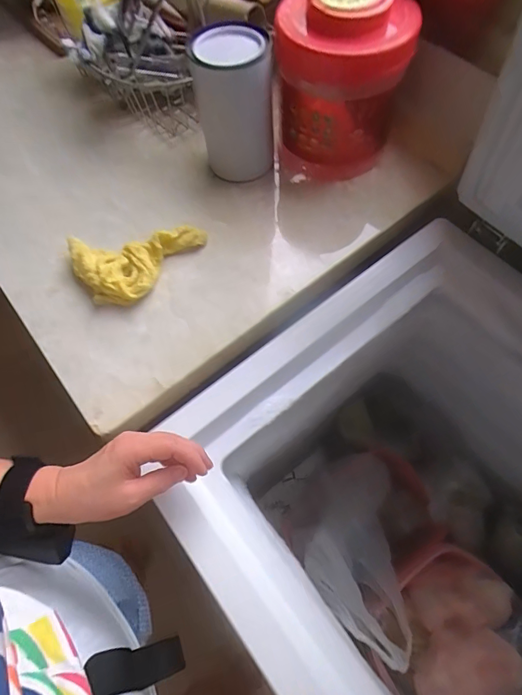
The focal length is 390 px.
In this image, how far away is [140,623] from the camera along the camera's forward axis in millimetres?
489

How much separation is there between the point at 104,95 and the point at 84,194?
0.25m

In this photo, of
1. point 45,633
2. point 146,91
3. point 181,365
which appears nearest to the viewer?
point 45,633

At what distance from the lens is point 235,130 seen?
0.55m

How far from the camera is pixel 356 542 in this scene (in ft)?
2.60

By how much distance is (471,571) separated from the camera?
0.71 m

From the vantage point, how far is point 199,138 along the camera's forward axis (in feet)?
1.95

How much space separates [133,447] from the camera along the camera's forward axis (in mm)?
333

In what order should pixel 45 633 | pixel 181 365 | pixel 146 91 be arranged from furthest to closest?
pixel 146 91 > pixel 181 365 > pixel 45 633

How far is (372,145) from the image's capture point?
546mm

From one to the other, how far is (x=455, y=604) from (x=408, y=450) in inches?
11.43

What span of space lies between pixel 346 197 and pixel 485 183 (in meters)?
0.17

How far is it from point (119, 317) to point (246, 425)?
0.20 m

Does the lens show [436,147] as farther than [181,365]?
Yes

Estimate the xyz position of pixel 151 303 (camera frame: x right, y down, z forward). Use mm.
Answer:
(-135, -54, 486)

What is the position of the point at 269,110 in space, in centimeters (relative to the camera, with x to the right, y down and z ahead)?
(1.1, -31.9, 53.0)

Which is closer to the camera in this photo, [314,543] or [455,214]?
[455,214]

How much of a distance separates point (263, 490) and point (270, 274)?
0.72m

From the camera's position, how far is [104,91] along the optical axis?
659mm

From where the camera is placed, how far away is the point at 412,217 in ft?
1.78

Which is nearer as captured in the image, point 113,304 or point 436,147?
point 113,304

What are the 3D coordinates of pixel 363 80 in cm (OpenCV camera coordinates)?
(12.4, -32.1, 47.5)

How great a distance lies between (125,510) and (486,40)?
705mm
